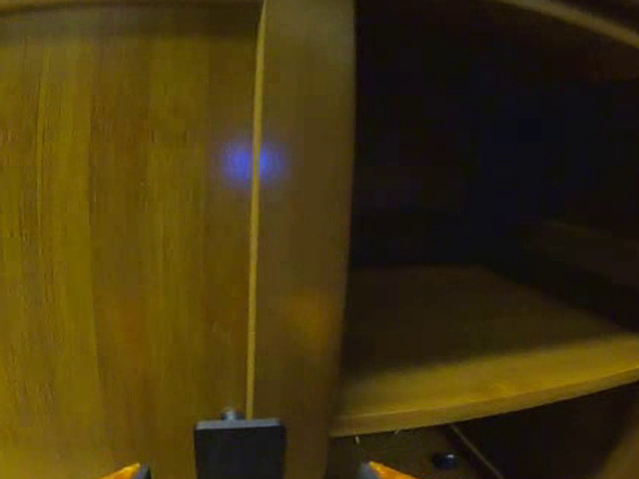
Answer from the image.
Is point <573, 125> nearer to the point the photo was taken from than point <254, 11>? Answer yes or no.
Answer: No.
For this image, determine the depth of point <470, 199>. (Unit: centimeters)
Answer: Roughly 51 cm.
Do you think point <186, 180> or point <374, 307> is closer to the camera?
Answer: Point <186, 180>.
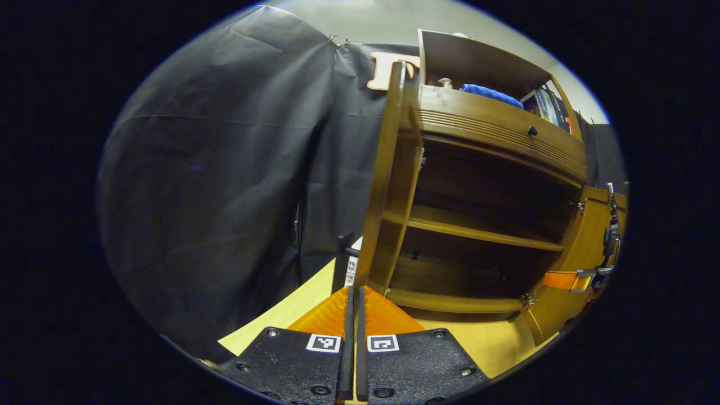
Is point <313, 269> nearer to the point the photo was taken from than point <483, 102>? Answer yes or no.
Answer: No.
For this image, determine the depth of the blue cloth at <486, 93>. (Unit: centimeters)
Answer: Roughly 29 cm.
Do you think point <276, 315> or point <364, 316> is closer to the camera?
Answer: Point <364, 316>.
